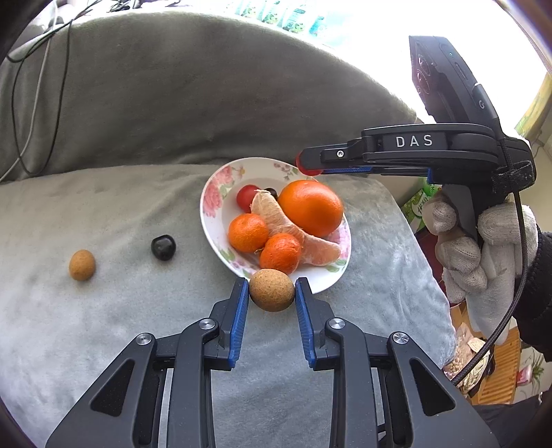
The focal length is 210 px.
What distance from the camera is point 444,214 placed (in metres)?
0.108

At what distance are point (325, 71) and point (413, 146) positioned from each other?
0.210 m

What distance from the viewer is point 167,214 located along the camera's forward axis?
0.206 metres

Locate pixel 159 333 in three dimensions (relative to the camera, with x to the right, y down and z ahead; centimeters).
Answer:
(-9.6, 8.9, 14.6)

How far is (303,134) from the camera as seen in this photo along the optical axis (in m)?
0.306

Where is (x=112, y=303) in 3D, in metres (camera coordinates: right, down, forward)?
(-0.141, 0.067, 0.141)

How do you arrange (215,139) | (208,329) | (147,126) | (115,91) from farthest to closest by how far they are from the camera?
(215,139) → (147,126) → (115,91) → (208,329)

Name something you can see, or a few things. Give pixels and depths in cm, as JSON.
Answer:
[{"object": "grey blanket", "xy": [104, 214], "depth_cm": 17.7}]

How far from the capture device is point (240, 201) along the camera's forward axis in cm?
23.3

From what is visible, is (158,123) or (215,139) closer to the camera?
(158,123)

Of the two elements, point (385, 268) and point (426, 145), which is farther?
point (385, 268)

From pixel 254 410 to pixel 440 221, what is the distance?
209mm

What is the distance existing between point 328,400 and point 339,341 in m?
0.158

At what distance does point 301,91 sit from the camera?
0.237 metres

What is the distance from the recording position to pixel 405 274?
299 millimetres

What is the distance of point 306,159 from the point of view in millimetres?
162

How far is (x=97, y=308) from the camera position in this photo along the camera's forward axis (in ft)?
0.430

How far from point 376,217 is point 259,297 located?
320 millimetres
